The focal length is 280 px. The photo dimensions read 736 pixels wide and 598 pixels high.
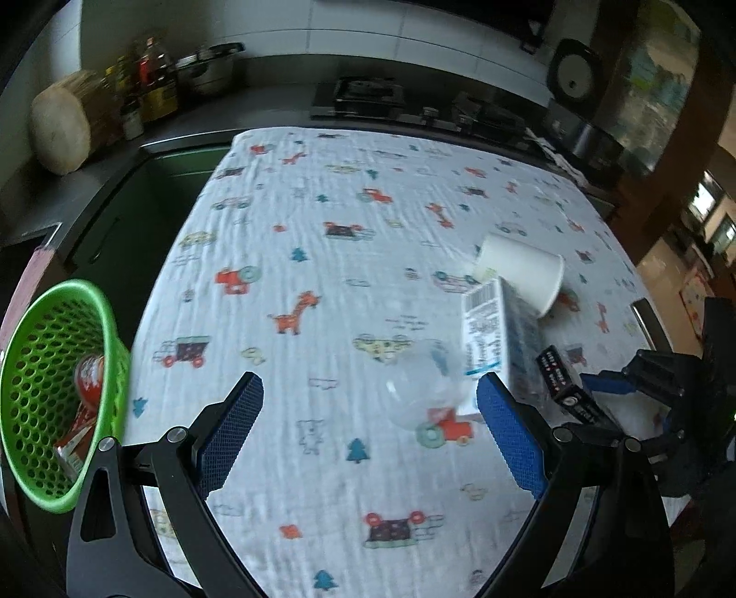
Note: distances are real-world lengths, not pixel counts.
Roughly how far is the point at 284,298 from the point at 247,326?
1.69 inches

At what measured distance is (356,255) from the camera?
288 millimetres

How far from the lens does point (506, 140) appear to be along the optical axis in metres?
0.699

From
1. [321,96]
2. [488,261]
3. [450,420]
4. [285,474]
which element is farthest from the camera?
[321,96]

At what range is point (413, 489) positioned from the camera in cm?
16.7

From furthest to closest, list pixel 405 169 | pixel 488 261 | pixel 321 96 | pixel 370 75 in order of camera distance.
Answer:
pixel 370 75 → pixel 321 96 → pixel 405 169 → pixel 488 261

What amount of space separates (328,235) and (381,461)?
0.746ft

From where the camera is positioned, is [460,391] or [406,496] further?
[460,391]

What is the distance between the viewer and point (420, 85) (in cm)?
86.5

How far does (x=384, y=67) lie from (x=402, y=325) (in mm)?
1038

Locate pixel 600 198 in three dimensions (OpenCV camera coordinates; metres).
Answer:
(0.819, -0.353, 0.717)

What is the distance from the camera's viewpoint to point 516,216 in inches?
15.25

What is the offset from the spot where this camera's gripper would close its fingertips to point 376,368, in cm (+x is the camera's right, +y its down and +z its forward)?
(0.4, 2.2, 9.0)

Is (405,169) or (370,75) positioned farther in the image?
(370,75)

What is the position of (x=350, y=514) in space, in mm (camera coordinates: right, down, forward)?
(-14, 148, 152)

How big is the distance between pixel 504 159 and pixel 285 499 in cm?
69.0

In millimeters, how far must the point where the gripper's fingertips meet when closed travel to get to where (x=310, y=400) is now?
91

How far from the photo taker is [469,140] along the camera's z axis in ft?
2.039

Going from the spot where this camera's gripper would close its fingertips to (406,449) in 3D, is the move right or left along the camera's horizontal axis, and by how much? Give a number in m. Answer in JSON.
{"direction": "right", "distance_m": 0.026}

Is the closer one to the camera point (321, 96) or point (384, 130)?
point (384, 130)

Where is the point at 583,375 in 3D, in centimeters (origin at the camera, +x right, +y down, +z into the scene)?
(17.8, 6.6, 18.2)

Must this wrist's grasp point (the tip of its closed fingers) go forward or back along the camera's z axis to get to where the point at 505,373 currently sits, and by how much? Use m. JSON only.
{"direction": "forward", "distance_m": 0.028}

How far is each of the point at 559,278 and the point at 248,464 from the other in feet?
0.989

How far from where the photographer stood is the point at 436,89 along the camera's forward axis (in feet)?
2.889

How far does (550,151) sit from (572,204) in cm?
41.2

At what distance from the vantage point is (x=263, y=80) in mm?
770

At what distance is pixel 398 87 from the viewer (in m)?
0.655
